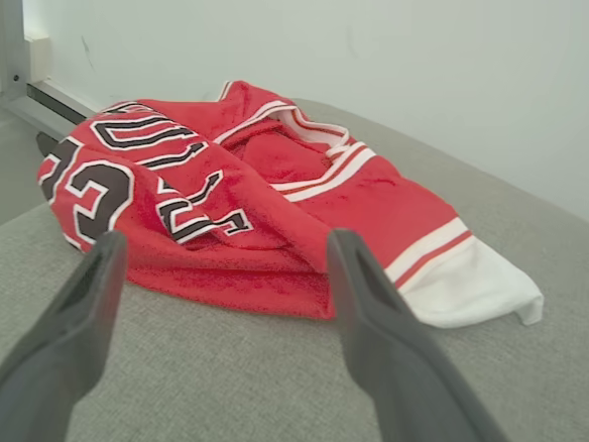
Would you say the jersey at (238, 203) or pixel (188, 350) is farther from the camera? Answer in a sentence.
It would be the jersey at (238, 203).
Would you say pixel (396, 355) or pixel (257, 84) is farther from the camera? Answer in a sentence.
It would be pixel (257, 84).
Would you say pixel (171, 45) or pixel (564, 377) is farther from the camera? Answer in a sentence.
It would be pixel (171, 45).
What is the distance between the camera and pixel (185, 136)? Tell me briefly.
Looks like 31.0 cm.
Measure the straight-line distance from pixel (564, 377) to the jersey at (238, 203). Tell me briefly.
Around 19.7 cm.
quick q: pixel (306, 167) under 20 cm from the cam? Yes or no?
no
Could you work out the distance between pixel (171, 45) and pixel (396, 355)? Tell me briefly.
Just about 77.4 cm.
